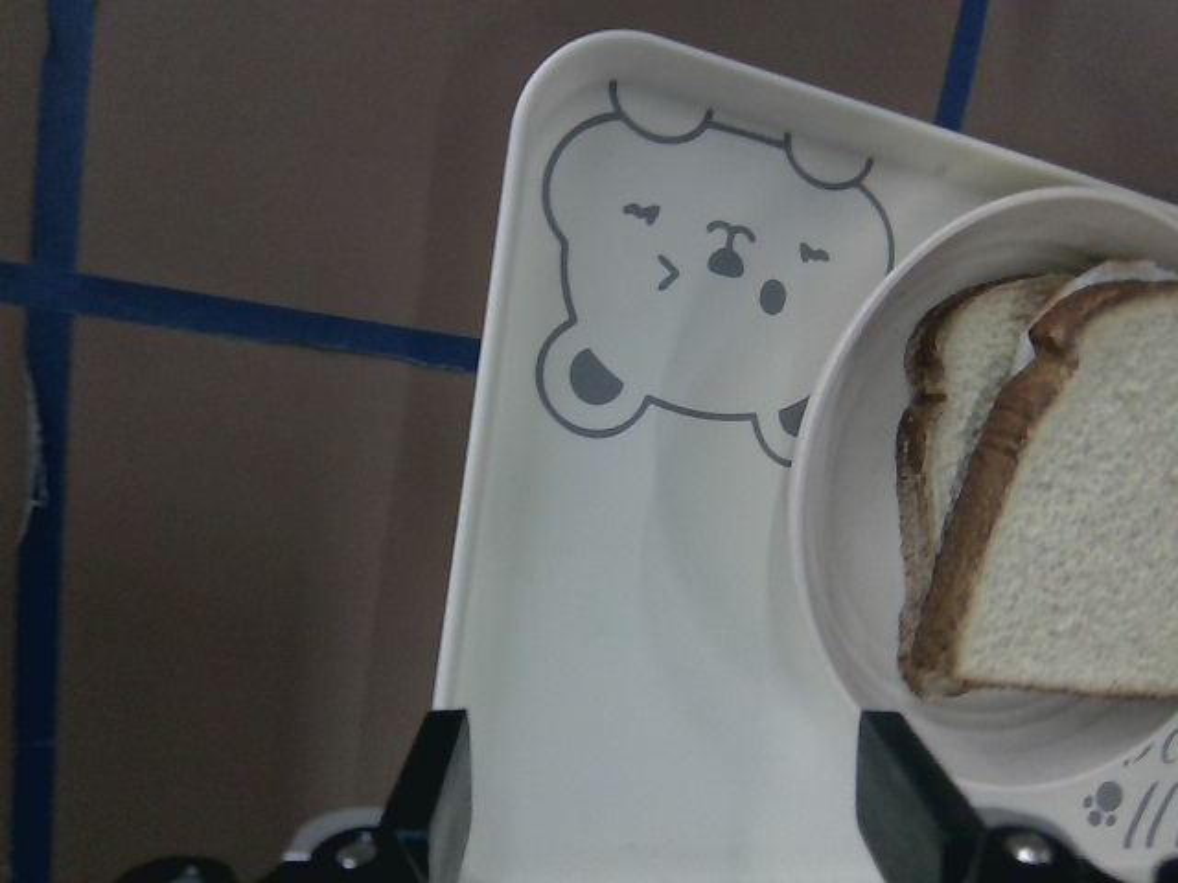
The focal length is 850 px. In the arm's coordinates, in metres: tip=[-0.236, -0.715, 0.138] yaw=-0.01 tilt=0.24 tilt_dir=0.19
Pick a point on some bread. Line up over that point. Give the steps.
Bread: pixel (1053, 593)
Going straight down, the gripper lands at: (561, 613)
Gap right in the picture ≈ 0.156 m
Gap up in the picture ≈ -0.001 m
Picture right, in the arm's axes = (cos(yaw), sin(yaw)) = (cos(-0.01), sin(-0.01)) = (1.000, -0.010)
Picture up, in the arm's axes = (-sin(yaw), cos(yaw)) = (0.010, 1.000)
Move = gap right · picture right + gap up · picture up = 0.156 · (1.000, -0.010) + (-0.001) · (0.010, 1.000) = (0.156, -0.003) m
Goal = tip + move = (-0.236, -0.715) + (0.156, -0.003) = (-0.080, -0.718) m
Distance to move = √(0.156² + (-0.003)²) = 0.156 m
Lined up before moving (within 0.02 m)? 0.156 ≥ 0.02, so no
